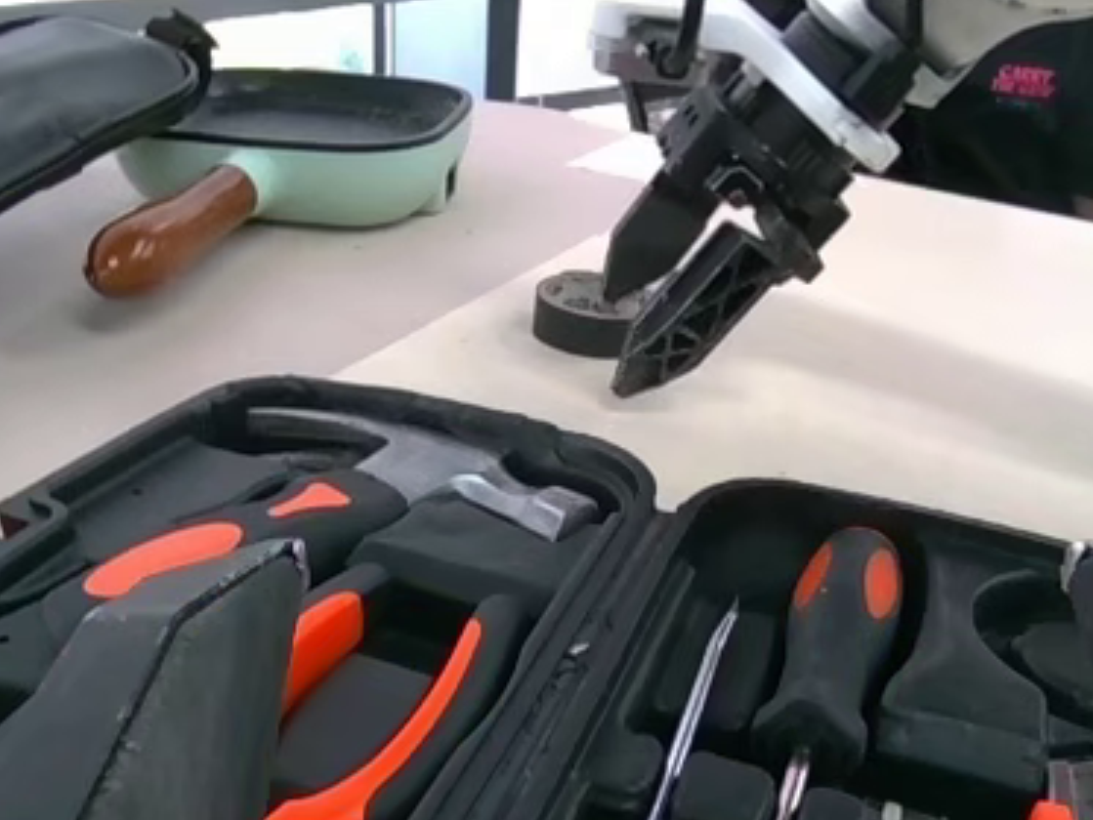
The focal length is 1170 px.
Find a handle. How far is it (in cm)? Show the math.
Pixel: (159, 241)
Opposite edges: (152, 203), (192, 263)
Span in the image = sqrt((192 - 152)**2 + (263 - 203)**2) = 72 px
True span ~ 2.9 cm
Depth = focal length * true span / span in the image = 1170 * 2.9 / 72 = 47.1 cm
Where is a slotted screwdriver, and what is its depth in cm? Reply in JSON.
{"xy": [848, 598], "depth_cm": 27.6}
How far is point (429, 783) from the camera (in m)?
0.216
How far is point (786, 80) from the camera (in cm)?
36.1
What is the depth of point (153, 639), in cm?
7.4
